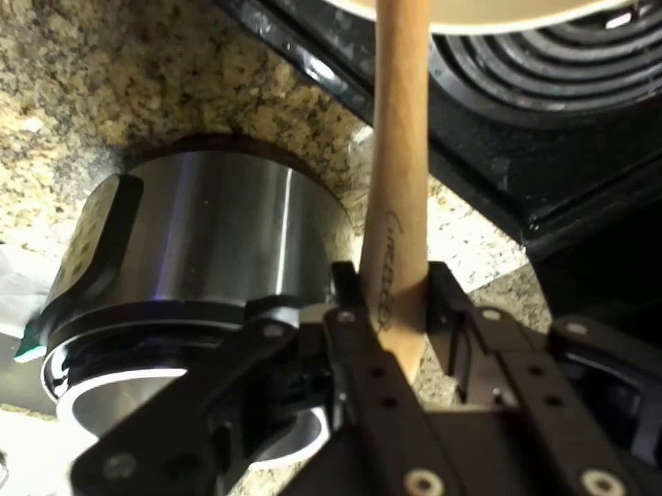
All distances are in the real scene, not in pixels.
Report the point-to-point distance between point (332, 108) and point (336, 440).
Approximately 349mm
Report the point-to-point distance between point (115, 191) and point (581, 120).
Approximately 327mm
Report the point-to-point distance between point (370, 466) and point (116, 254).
Approximately 293mm
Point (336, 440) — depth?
Approximately 90mm
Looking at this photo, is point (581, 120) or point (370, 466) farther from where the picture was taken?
Point (581, 120)
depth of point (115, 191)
Approximately 357mm
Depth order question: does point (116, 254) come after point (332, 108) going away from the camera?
No
